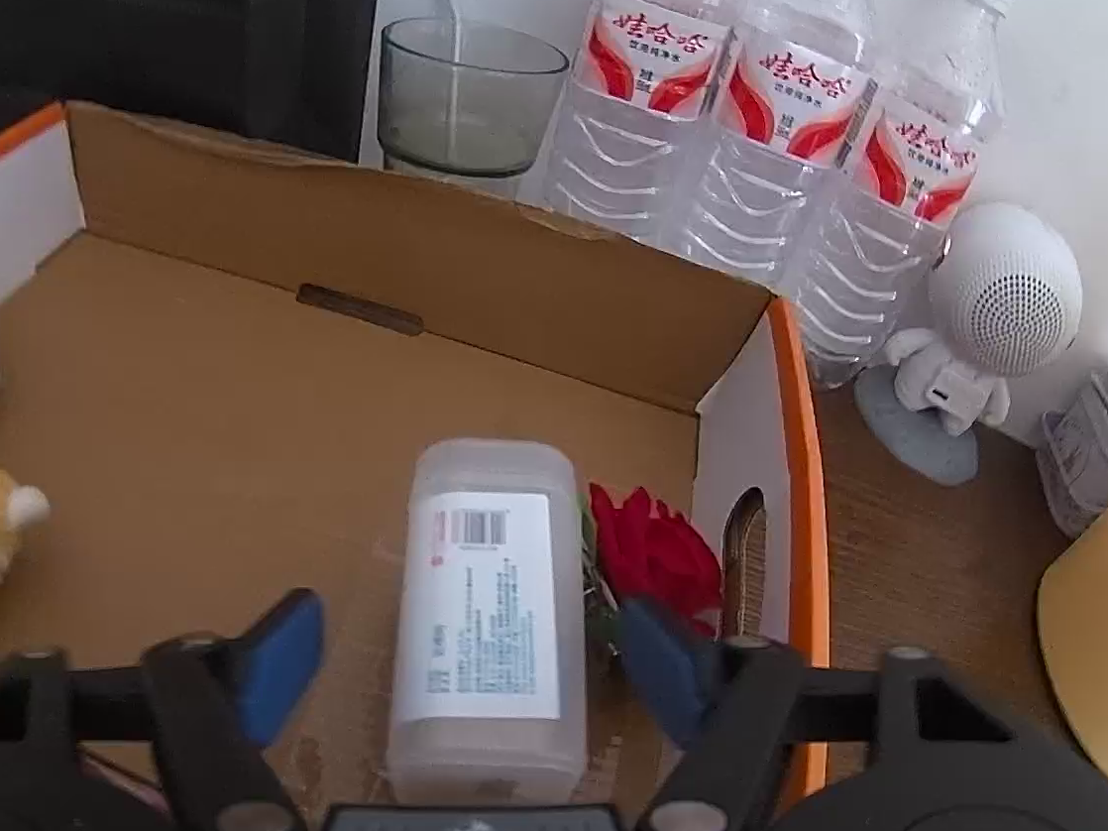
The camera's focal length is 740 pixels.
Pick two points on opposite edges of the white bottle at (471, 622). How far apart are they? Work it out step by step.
Physical size ~ 4.0 cm
Endpoints: (399, 622), (583, 622)
Size in pixels = 583 - 399 = 184 px
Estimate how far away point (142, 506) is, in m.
0.23
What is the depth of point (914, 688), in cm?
7.4
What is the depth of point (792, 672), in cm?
8.3
